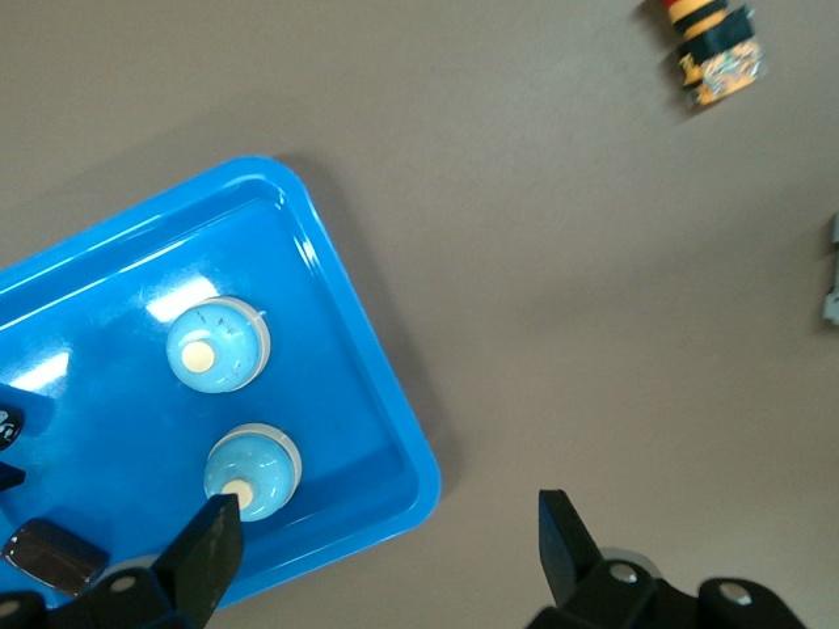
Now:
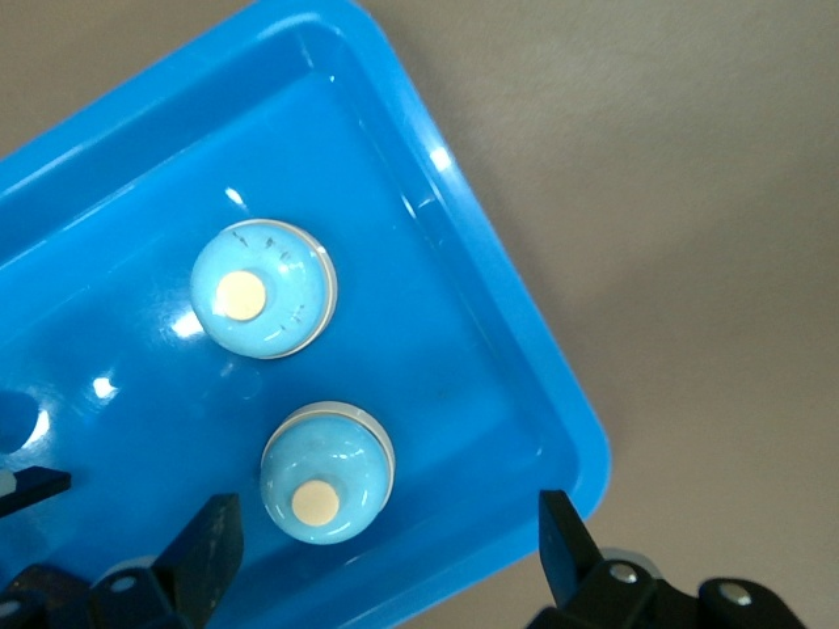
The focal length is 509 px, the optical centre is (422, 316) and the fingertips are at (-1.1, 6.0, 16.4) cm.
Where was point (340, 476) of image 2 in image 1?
[256, 478]
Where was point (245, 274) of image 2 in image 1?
[201, 343]
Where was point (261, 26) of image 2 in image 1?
[225, 180]
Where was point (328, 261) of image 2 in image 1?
[263, 326]
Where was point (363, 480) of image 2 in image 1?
[273, 481]
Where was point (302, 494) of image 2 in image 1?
[229, 487]
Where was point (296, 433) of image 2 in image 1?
[233, 444]
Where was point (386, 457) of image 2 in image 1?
[292, 466]
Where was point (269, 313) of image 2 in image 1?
[216, 369]
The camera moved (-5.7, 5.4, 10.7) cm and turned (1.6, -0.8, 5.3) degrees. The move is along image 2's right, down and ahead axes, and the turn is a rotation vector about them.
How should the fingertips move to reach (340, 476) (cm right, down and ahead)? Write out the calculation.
In image 1: (256, 478)
Lens distortion: small
Corrected for the turn = (256, 478) rotated by (-1.6, 0.8, -5.3) degrees = (279, 508)
Parallax in x = 279 - 340 = -61 px
Pixels from centre = 279 - 422 = -143 px
Depth = (focal length · move right - pixels from centre · move ahead) / parallax = (509 · (-5.7) - (-143) · 10.7) / (-61) = (-2901.3 - (-1530.1)) / (-61) = -1371.2 / (-61) = 22.5 cm
Right of the camera = (x - centre x) · depth / focal length = (340 - 422) · 22.5 / 509 = -3.6 cm
Down from the camera = (y - centre y) · depth / focal length = (476 - 316) · 22.5 / 509 = 7.1 cm
Offset = (right, down, depth) - fingertips = (-3.6, 7.1, 22.5) - (-1.1, 6.0, 16.4) = (-2.5, 1.1, 6.1) cm
Between the fingers? no
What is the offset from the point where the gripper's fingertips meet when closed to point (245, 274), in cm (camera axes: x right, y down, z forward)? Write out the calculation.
In image 1: (201, 343)
Lens distortion: small
Corrected for the turn = (201, 343) rotated by (-1.6, 0.8, -5.3) degrees = (213, 377)
Parallax in y = 377 - 274 = 103 px
Pixels from centre = 377 - 316 = 61 px
Depth = (focal length · move down - pixels from centre · move ahead) / parallax = (509 · 5.4 - 61 · 10.7) / 103 = (2748.6 - 652.7) / 103 = 2095.9 / 103 = 20.3 cm
Right of the camera = (x - centre x) · depth / focal length = (245 - 422) · 20.3 / 509 = -7.1 cm
Down from the camera = (y - centre y) · depth / focal length = (274 - 316) · 20.3 / 509 = -1.7 cm
Offset = (right, down, depth) - fingertips = (-7.1, -1.7, 20.3) - (-1.1, 6.0, 16.4) = (-6.0, -7.7, 3.9) cm
Between the fingers? no
